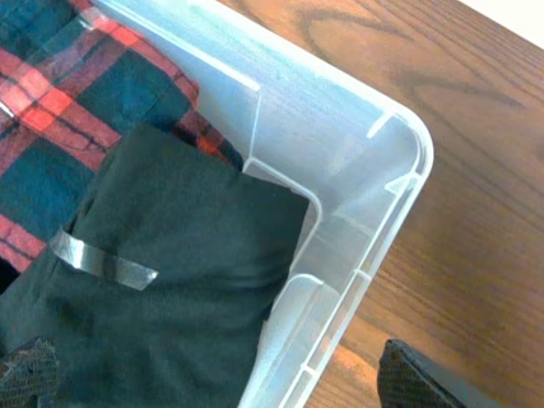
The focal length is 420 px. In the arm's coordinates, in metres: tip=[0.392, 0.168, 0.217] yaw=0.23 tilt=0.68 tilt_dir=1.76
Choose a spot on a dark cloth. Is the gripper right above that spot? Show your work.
Dark cloth: at (157, 344)
Spot straight below the gripper: (210, 349)
Offset right in the picture ≈ -0.026 m
Offset up in the picture ≈ 0.002 m
Picture right, in the arm's axes = (cos(yaw), sin(yaw)) = (cos(0.23), sin(0.23)) = (0.974, 0.228)
Picture up, in the arm's axes = (-sin(yaw), cos(yaw)) = (-0.228, 0.974)
Move = offset right × picture right + offset up × picture up = -0.026 × (0.974, 0.228) + 0.002 × (-0.228, 0.974) = (-0.026, -0.004) m
Target = tip + move = (0.392, 0.168) + (-0.026, -0.004) = (0.366, 0.164) m
Length of the move = √((-0.026)² + (-0.004)²) = 0.026 m
Lined up (within 0.02 m)? 0.026 ≥ 0.02, so no
